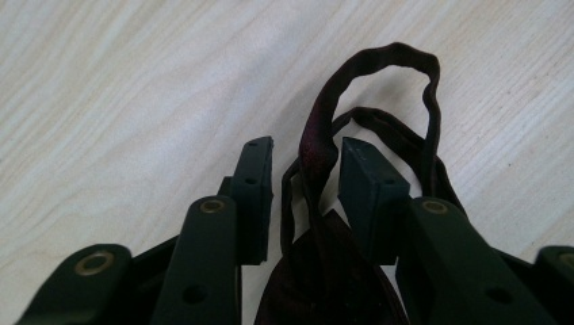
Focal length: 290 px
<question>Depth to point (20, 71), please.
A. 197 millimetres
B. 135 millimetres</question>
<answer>B</answer>
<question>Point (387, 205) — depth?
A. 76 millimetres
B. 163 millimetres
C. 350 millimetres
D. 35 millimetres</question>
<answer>A</answer>
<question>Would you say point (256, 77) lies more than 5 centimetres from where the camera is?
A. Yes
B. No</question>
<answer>A</answer>
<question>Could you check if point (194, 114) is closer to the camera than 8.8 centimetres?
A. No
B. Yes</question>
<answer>A</answer>
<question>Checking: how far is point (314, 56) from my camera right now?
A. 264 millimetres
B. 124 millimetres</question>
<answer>B</answer>
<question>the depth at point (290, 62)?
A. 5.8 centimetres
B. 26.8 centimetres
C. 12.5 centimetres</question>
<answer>C</answer>
